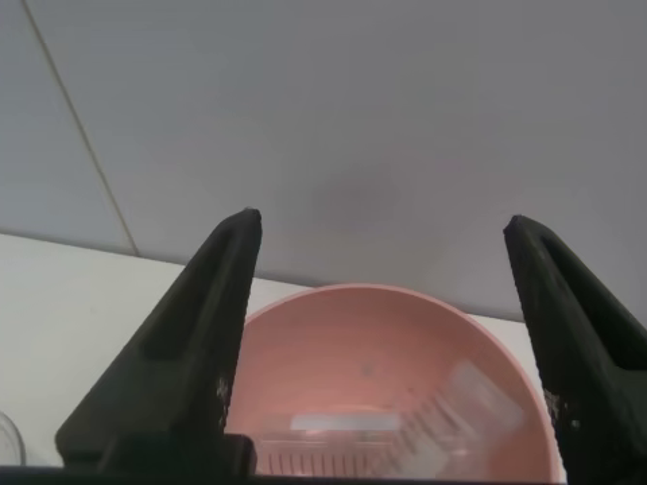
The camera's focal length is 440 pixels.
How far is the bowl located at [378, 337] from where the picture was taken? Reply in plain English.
Measured from the camera, the bowl located at [378, 337] is 23.9 centimetres away.
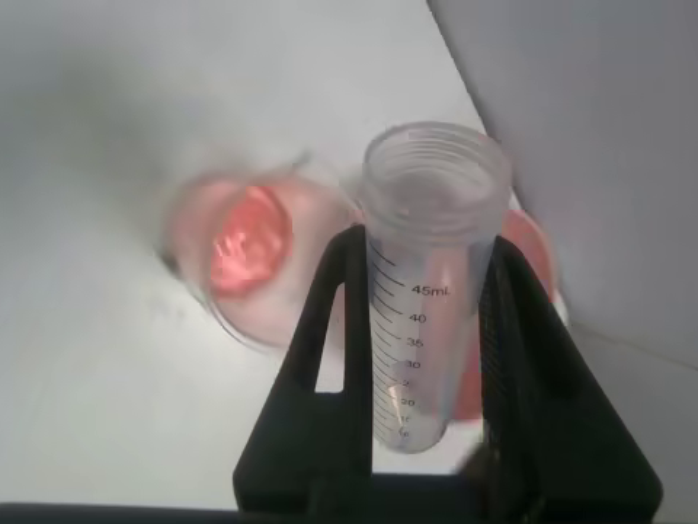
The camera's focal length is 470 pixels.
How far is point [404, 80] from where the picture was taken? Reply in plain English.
Measured from the camera, point [404, 80] is 33.1 centimetres away.
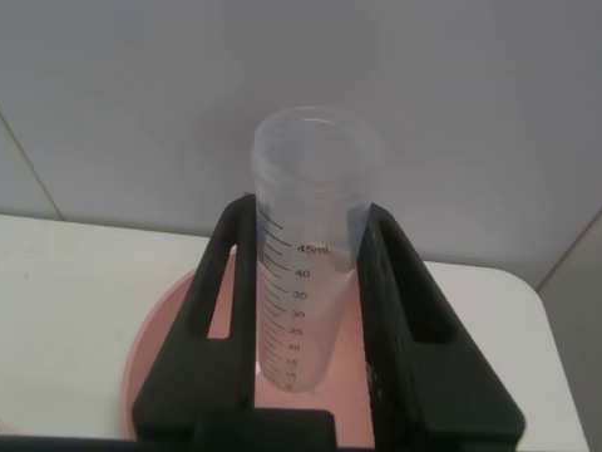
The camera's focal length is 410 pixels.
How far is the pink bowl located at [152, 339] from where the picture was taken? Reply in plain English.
Measured from the camera, the pink bowl located at [152, 339] is 19.9 centimetres away.
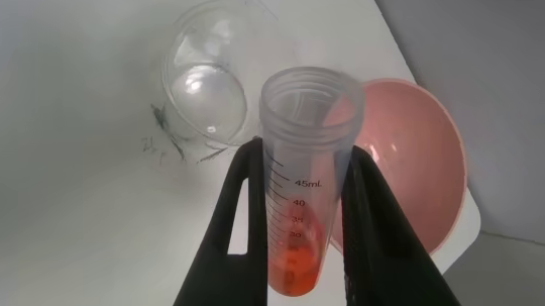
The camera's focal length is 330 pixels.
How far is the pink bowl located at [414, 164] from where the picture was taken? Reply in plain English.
Measured from the camera, the pink bowl located at [414, 164] is 30.9 centimetres away.
